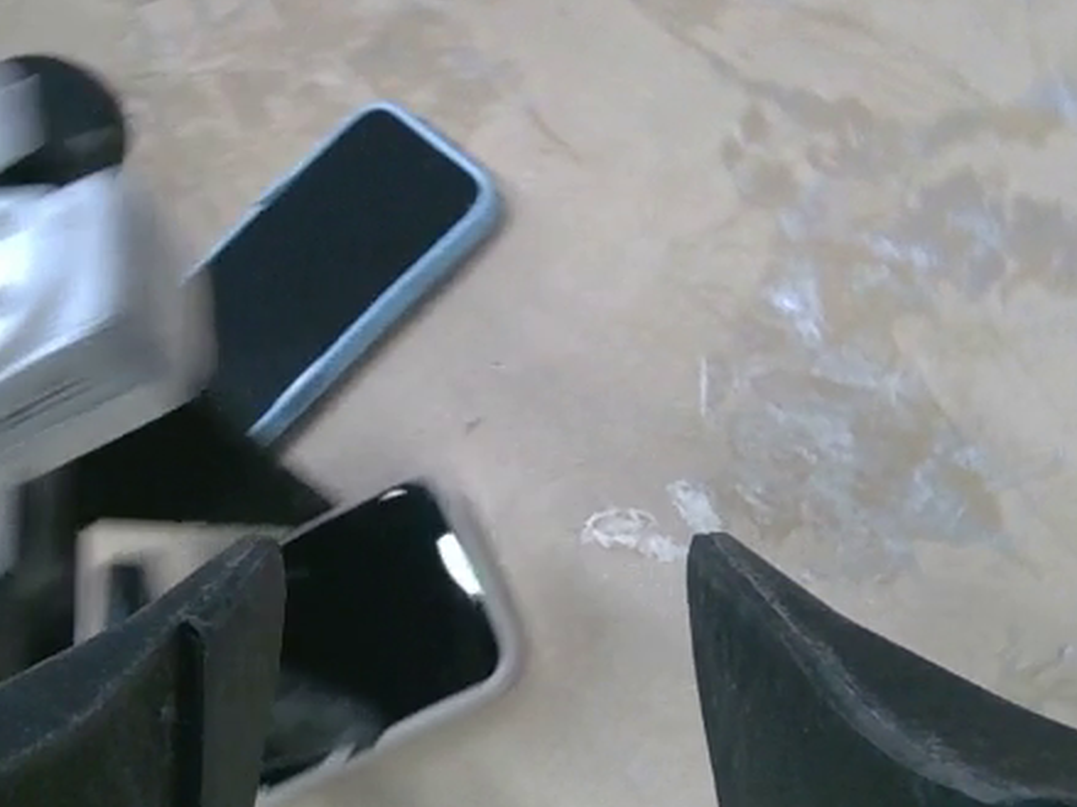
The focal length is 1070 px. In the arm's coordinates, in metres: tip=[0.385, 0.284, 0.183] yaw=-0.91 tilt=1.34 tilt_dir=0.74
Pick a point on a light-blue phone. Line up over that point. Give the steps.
Light-blue phone: at (364, 229)
Spot straight below the gripper: (681, 737)
Gap right in the image ≈ -0.095 m
Gap up in the image ≈ 0.176 m
Image right, in the arm's axes = (cos(yaw), sin(yaw)) = (cos(-0.91), sin(-0.91)) = (0.614, -0.790)
Image up, in the arm's axes = (-sin(yaw), cos(yaw)) = (0.790, 0.614)
Move = gap right × image right + gap up × image up = -0.095 × (0.614, -0.790) + 0.176 × (0.790, 0.614) = (0.081, 0.183) m
Target = tip + move = (0.385, 0.284) + (0.081, 0.183) = (0.466, 0.467) m
Length of the move = √(0.081² + 0.183²) = 0.200 m
Lined up to begin with (within 0.02 m)? 0.200 ≥ 0.02, so no
